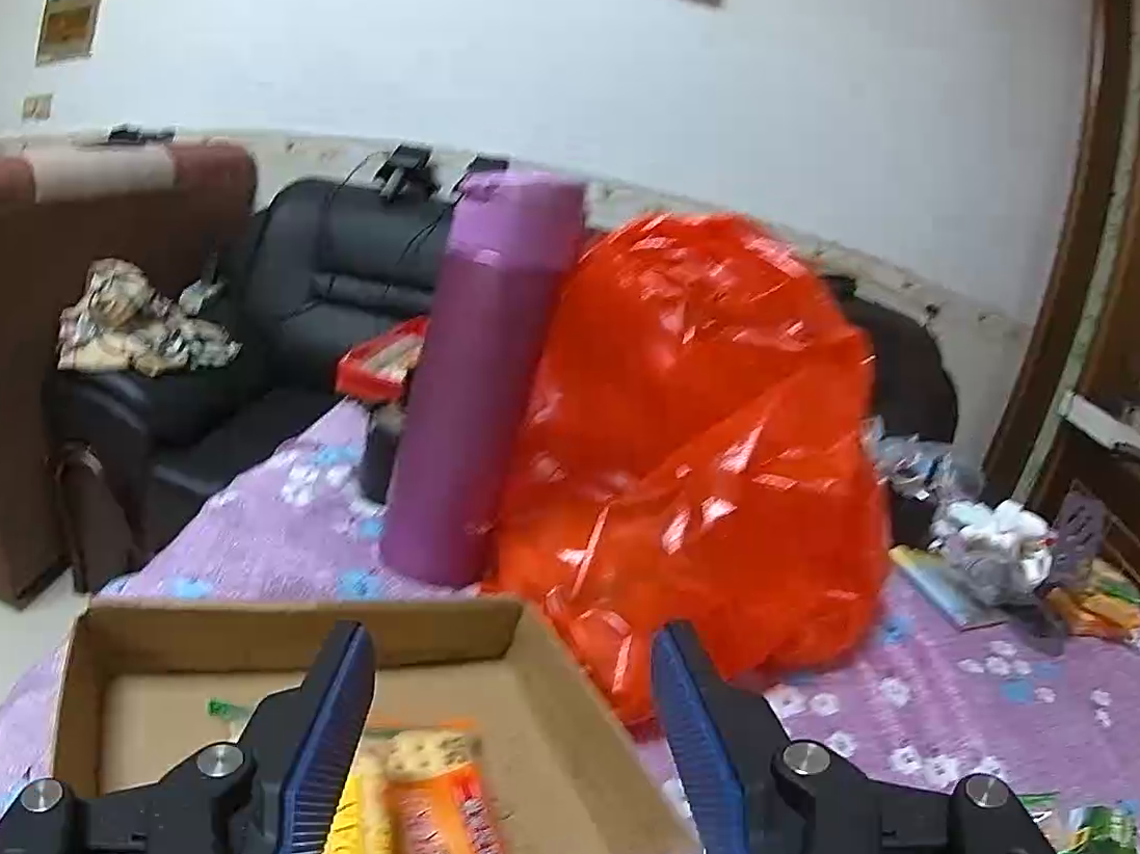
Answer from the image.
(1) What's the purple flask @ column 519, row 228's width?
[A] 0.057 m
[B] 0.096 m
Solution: A
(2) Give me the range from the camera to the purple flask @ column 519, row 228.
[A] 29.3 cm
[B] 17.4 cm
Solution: A
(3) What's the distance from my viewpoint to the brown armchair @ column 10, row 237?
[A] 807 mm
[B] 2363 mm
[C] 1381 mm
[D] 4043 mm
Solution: A
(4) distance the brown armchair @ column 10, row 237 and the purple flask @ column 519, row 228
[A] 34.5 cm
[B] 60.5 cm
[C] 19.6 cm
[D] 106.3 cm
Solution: D
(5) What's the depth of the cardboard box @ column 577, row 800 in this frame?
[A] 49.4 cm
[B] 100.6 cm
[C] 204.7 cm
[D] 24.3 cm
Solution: D
